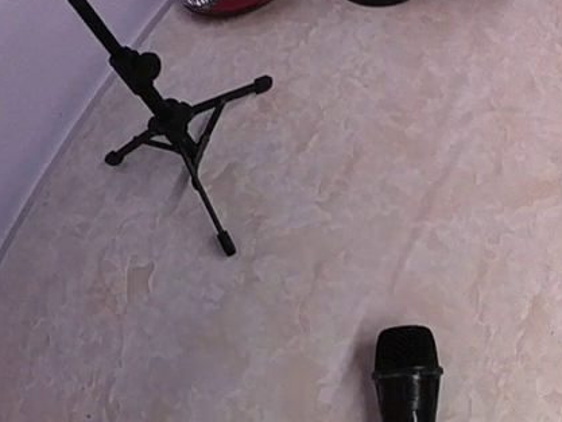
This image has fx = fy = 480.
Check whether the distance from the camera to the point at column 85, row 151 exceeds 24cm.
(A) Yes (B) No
(A) Yes
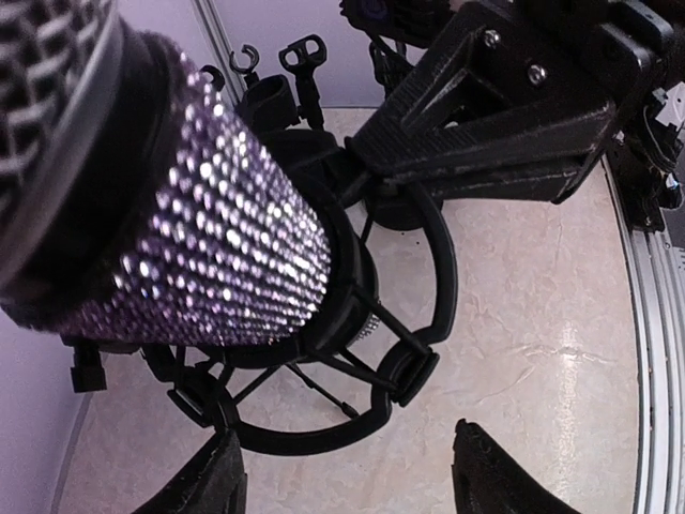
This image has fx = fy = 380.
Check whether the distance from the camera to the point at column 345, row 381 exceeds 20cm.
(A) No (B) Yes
(B) Yes
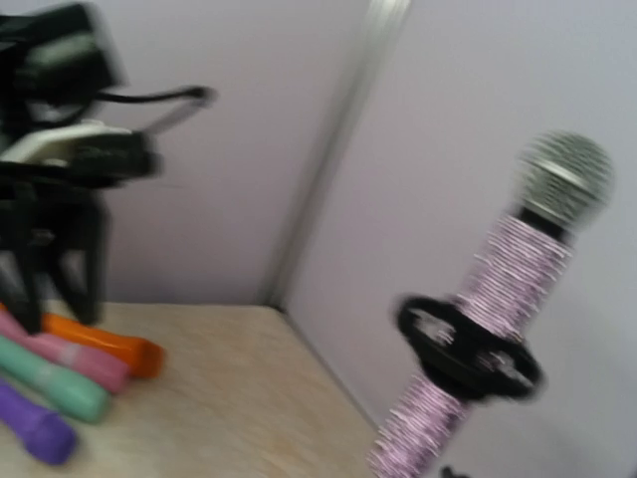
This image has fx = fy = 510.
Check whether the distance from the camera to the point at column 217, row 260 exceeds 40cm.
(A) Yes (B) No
(A) Yes
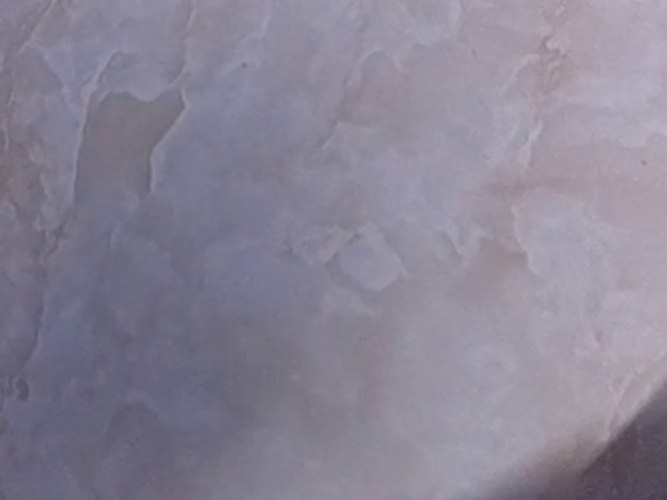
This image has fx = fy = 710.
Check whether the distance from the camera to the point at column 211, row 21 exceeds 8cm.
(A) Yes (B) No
(A) Yes
